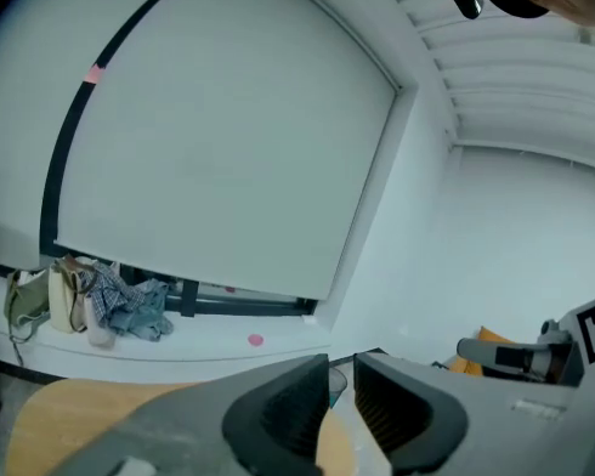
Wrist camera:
(1) Estimate the distance that separates the spot at [220, 273] and the spot at [350, 265]. In meters, please. Just the number.
Solution: 0.828
(2) I need the actual distance from the spot at [373, 183] to the spot at [287, 191], not the on-screen one. In meters, please. Just the number.
Solution: 0.650
(3) What's the z-distance of the spot at [220, 273] from the camera in meters? Just the number.
Solution: 0.965
(4) Estimate the camera's range to the spot at [350, 265]. In meters, please. Just the number.
Solution: 1.227
